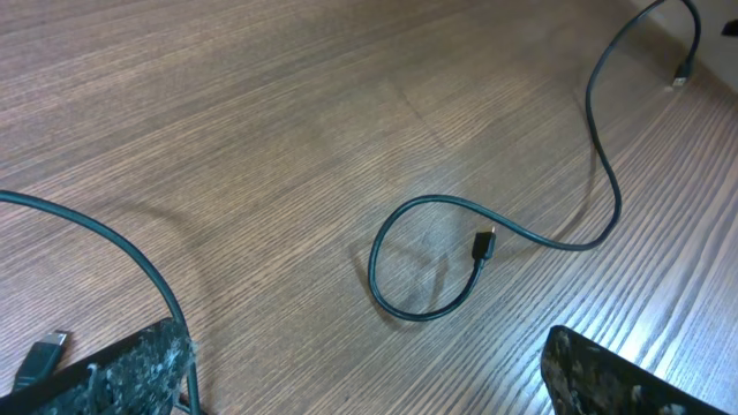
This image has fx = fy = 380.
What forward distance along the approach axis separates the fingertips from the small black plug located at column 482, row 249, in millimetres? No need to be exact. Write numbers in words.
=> One hundred eighty-four millimetres
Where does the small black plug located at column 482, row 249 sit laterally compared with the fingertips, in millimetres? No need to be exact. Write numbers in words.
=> Right ninety-one millimetres
